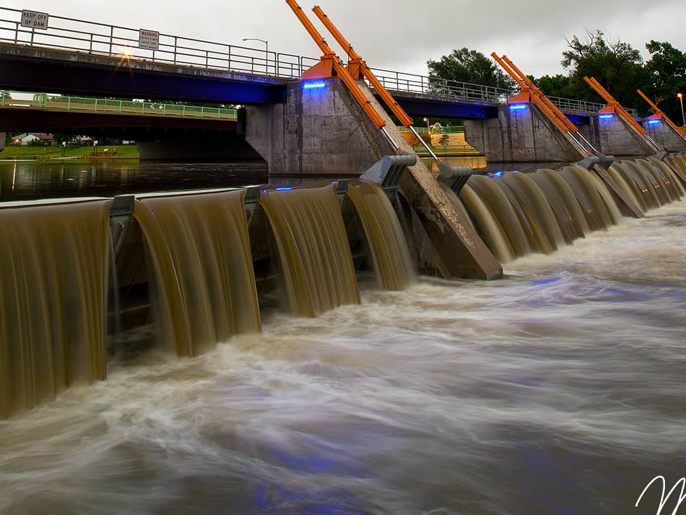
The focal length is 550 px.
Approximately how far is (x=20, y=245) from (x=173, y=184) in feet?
78.6

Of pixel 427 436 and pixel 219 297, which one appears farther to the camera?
pixel 219 297

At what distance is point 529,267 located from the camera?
14.8 metres

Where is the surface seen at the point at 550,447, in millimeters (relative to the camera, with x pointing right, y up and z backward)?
(1848, -1695, -4923)

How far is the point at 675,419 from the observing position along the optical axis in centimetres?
541

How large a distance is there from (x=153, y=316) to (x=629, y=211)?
2287cm

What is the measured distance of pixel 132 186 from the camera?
86.6 feet

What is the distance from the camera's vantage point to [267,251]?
11194 mm

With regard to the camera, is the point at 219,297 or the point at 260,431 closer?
the point at 260,431

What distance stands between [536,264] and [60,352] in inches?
484

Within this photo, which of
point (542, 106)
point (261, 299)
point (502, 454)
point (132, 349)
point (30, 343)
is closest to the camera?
point (502, 454)

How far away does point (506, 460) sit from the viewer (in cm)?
473

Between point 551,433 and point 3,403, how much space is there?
5.64 meters

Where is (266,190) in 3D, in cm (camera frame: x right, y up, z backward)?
(-154, 135, -1118)

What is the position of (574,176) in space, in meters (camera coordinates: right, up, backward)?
(9.62, 3.34, -23.34)

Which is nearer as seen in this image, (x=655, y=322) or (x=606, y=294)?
(x=655, y=322)

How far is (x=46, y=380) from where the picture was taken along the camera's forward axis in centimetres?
630

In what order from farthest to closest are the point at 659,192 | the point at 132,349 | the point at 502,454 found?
the point at 659,192
the point at 132,349
the point at 502,454

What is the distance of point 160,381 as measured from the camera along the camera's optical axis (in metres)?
6.85

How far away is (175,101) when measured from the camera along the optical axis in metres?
23.3

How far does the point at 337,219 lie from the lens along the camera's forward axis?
11816mm

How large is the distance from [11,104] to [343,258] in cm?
3065

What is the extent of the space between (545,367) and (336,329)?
3.52m
